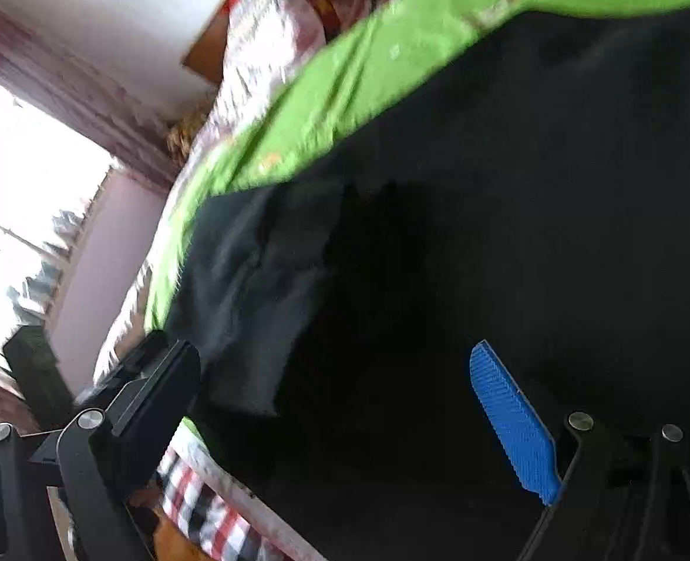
Estimate depth: the spot at (347, 46). Tell me briefly.
Answer: I'd say 421 millimetres.
If I'm looking through this camera, how far away is the spot at (430, 37)? Tell me briefly.
Answer: Close to 274 millimetres.
The spot at (470, 546) vs the spot at (398, 248): is the first one farther from the camera?
Answer: no
Distance of the spot at (505, 473) from the lens? Tell me briefly.
Answer: I'd say 102 millimetres.
What's the depth to the spot at (400, 340)? Tell me briefly.
Answer: The camera is 156 millimetres from the spot at (400, 340).
From where this photo was taken, how far away is the spot at (365, 446)? Tell me briefly.
Answer: Approximately 147 millimetres.
